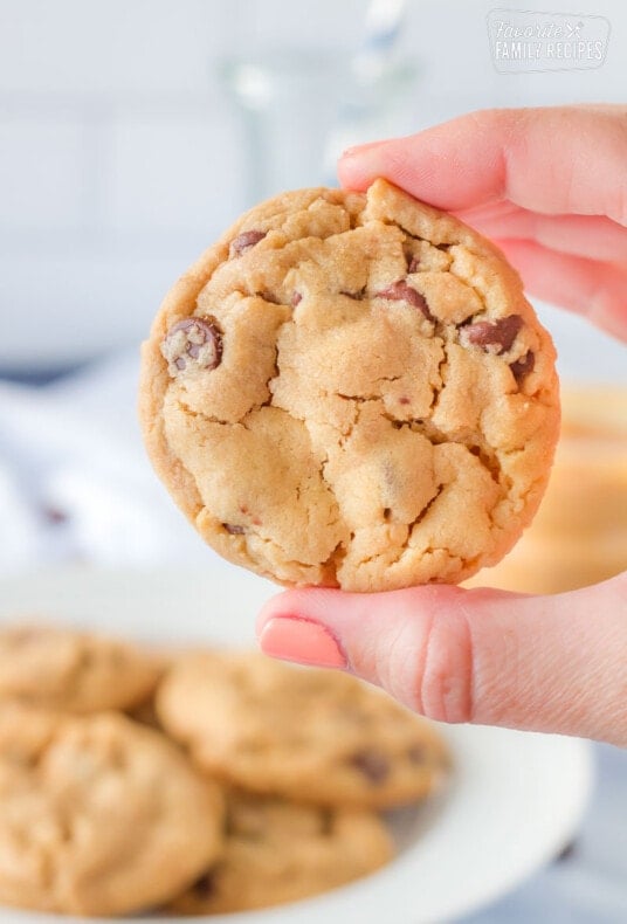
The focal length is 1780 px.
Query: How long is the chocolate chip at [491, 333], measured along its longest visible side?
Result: about 1.1 cm
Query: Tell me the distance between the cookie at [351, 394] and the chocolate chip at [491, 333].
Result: about 2.7 cm
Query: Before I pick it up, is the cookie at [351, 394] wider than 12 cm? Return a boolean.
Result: false
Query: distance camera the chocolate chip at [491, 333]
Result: about 31.0 cm
